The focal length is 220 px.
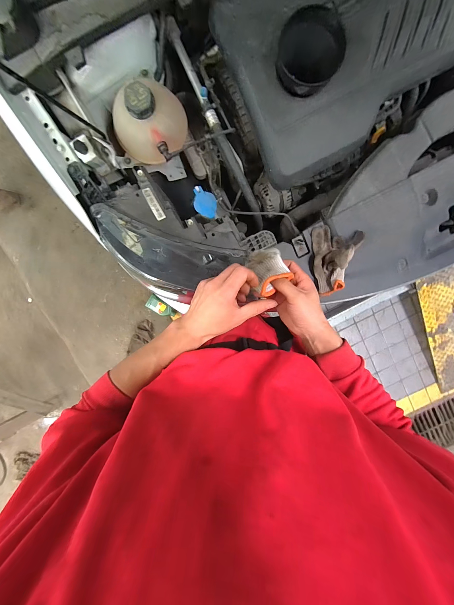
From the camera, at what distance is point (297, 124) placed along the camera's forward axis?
0.496 metres

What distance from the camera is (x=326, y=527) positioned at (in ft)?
0.509

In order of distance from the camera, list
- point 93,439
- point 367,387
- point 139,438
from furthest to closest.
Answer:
point 367,387, point 93,439, point 139,438

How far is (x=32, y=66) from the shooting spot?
1.358ft

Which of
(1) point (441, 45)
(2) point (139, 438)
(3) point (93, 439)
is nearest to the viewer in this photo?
(2) point (139, 438)

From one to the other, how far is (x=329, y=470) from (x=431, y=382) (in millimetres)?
2278

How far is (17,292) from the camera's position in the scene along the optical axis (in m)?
1.664

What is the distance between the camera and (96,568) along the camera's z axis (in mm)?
145

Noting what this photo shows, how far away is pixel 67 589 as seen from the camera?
0.455 feet

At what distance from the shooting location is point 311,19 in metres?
0.428

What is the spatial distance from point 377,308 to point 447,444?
57.13 inches

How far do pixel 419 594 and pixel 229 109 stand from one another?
2.702 feet

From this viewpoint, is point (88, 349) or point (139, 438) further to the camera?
point (88, 349)

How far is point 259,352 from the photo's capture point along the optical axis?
358 millimetres

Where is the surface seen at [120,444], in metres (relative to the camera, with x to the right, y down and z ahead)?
(-0.108, 0.145, 0.225)

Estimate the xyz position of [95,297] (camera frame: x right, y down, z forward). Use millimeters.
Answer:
(-967, -39, 1622)

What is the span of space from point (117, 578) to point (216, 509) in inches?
2.73

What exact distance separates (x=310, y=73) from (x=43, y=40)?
0.530 metres

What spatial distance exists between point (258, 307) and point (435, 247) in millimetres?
572

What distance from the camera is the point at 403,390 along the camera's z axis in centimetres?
178.3

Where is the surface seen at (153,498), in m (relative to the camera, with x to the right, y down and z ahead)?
(-0.059, 0.158, 0.178)

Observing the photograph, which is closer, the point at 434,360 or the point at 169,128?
the point at 169,128

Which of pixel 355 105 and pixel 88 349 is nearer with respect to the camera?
pixel 355 105
